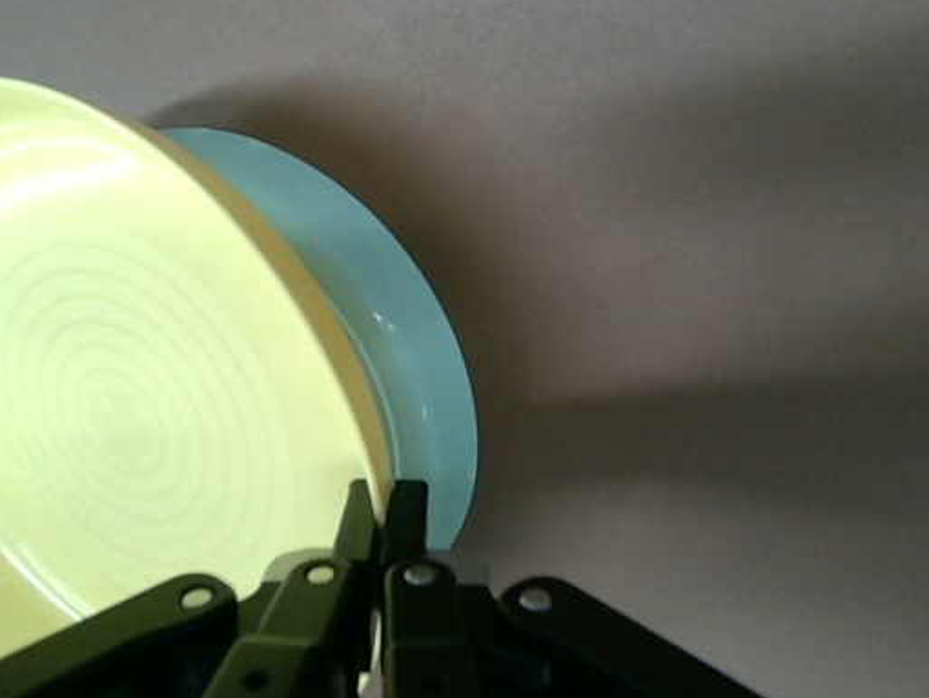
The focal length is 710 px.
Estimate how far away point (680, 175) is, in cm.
16.4
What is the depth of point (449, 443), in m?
0.195
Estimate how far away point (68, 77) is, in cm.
21.8
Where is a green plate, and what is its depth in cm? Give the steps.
Location: (418, 358)
Opposite edges: (250, 137), (474, 485)
Span in the image = sqrt((474 - 250)**2 + (485 - 137)**2) = 414 px
Physical span ~ 11.7 cm
Depth = focal length * physical span / span in the image = 710 * 11.7 / 414 = 20.1 cm
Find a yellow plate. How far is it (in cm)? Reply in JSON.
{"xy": [90, 376], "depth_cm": 19.5}
